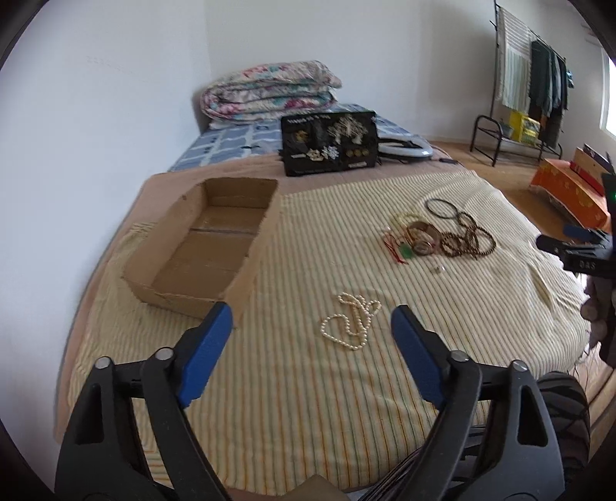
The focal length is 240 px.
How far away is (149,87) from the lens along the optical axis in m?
0.545

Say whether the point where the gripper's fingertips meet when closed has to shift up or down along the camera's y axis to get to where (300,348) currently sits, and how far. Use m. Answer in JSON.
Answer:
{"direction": "down", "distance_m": 0.082}

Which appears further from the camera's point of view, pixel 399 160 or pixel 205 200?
pixel 399 160

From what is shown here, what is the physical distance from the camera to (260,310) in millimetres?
283

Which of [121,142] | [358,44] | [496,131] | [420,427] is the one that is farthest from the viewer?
[496,131]

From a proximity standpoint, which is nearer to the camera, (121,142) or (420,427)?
(420,427)

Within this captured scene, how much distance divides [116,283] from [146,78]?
69.5 cm

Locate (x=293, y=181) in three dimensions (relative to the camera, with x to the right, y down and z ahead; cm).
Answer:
(-3.6, -14.3, 53.9)

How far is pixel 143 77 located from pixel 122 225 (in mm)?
518

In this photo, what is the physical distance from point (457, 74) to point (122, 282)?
2.520 metres

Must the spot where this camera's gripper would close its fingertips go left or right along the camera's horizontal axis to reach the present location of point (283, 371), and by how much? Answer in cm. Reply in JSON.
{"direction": "left", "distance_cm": 2.6}

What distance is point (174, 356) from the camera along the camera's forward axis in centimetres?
6.6

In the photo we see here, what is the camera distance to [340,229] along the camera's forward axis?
1.283ft

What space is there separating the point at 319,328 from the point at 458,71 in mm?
2370

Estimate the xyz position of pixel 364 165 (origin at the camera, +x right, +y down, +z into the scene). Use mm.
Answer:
(140, -195, 570)

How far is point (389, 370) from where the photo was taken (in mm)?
215

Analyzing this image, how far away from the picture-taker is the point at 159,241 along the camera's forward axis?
0.324m

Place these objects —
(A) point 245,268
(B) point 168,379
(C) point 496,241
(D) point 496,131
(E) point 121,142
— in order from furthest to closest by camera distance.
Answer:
(D) point 496,131
(E) point 121,142
(C) point 496,241
(A) point 245,268
(B) point 168,379

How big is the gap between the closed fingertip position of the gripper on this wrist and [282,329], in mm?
151

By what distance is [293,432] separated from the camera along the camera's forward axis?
0.172 metres

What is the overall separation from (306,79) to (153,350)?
4.142 feet

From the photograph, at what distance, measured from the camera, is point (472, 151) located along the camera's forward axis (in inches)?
66.55

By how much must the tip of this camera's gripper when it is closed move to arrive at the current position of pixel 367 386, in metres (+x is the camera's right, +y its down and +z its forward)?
(0.059, 0.111, 0.074)

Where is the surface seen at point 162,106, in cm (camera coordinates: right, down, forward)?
(-55.4, -51.5, 66.3)

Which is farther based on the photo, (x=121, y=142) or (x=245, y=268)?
(x=121, y=142)

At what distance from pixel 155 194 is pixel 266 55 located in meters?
1.368

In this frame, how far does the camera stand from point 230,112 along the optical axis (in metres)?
1.059
